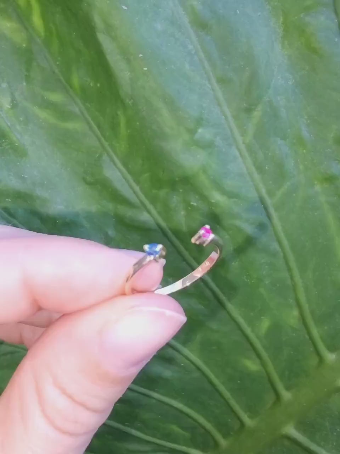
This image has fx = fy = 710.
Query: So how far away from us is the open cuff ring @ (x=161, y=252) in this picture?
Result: 11.8 centimetres
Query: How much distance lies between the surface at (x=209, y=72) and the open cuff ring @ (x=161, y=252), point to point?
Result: 3.5 centimetres
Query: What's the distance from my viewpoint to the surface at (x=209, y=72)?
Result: 12.9 centimetres
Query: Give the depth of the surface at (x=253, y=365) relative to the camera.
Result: 14.5 centimetres
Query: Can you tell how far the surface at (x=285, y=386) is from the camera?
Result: 14.5 centimetres
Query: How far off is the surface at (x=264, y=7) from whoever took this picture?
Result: 12.6 centimetres
